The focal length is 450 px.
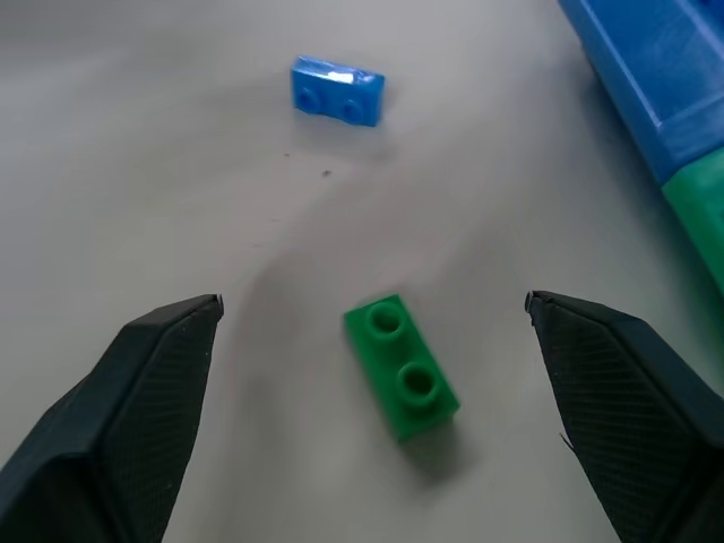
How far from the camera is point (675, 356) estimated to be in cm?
6.6

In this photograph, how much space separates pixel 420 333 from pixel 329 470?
38 mm

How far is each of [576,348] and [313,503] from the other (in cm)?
6.0

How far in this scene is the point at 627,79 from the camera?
0.133 m

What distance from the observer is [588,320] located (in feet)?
0.253

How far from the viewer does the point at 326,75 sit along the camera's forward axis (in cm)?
14.9

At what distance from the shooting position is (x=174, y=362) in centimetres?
7.4

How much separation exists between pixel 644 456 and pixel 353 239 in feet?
0.284

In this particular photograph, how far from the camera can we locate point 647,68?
0.426ft

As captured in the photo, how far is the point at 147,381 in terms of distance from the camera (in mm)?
65

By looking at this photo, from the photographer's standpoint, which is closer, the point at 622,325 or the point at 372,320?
the point at 622,325

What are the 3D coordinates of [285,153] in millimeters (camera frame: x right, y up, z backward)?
(-23, 39, -148)

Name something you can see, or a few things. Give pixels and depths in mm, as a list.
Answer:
- loose green block (403, 367): 102 mm

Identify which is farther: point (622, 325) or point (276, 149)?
point (276, 149)

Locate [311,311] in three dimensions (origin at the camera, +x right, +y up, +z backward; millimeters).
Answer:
(-11, -11, -116)

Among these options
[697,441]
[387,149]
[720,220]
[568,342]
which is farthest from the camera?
[387,149]

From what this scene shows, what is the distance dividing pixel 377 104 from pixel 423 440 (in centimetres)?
10.8

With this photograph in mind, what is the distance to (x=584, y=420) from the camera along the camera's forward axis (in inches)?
3.06
